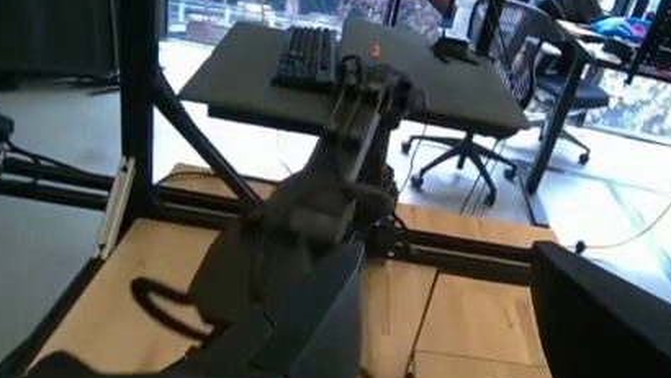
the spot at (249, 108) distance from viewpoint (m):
1.21
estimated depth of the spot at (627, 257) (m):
2.69
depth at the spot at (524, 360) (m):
0.76
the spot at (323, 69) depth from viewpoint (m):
1.39
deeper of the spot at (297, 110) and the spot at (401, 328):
spot at (297, 110)
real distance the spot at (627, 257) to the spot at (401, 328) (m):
2.42
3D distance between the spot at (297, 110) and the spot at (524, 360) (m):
0.74
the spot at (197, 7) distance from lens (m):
3.95
